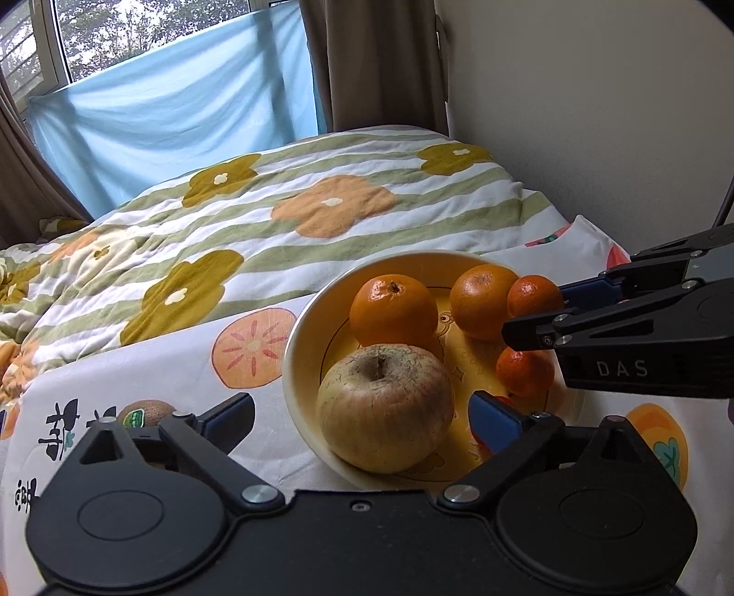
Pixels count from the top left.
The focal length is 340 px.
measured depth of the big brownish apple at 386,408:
15.1 centimeters
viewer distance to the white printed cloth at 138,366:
27.3 centimeters
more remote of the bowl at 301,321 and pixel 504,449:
the bowl at 301,321
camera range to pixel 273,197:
83.6 centimeters
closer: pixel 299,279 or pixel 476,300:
pixel 476,300
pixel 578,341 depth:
10.1 centimeters
